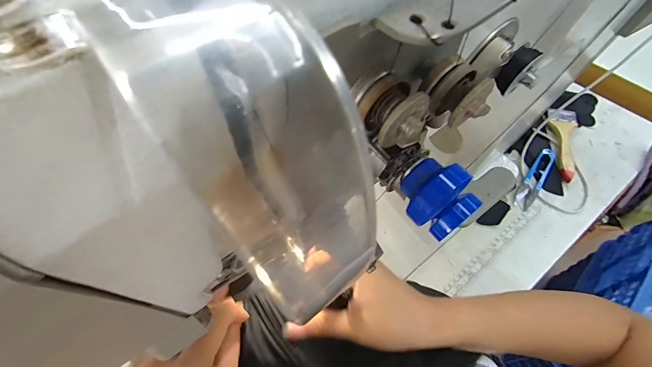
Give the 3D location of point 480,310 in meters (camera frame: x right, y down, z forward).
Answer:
(0.126, 0.103, 0.274)

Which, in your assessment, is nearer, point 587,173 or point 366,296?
point 366,296

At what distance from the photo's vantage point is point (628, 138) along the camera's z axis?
1.843 ft

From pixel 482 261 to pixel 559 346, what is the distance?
192mm

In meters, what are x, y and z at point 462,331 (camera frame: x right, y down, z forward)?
(0.106, 0.115, 0.260)

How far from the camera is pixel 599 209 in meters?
0.50

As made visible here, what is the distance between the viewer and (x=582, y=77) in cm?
69.0

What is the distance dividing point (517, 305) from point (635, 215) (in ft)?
1.30

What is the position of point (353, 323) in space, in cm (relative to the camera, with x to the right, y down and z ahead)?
(2.0, 10.3, 24.8)

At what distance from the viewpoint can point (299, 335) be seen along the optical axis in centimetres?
24.7

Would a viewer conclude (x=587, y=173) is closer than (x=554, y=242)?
No

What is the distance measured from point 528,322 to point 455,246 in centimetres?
20.0

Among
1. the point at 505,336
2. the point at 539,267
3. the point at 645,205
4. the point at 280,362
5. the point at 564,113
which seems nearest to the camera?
the point at 280,362

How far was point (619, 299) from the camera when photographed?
679 millimetres

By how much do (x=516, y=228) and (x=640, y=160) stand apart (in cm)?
25.4

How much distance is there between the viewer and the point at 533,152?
1.816 ft

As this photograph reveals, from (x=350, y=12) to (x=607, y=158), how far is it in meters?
0.65

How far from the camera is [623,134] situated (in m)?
0.56

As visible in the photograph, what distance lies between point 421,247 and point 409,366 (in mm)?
222

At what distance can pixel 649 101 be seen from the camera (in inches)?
23.96

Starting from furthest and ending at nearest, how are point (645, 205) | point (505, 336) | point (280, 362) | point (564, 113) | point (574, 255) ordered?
1. point (574, 255)
2. point (564, 113)
3. point (645, 205)
4. point (505, 336)
5. point (280, 362)

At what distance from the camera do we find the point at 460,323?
0.862ft
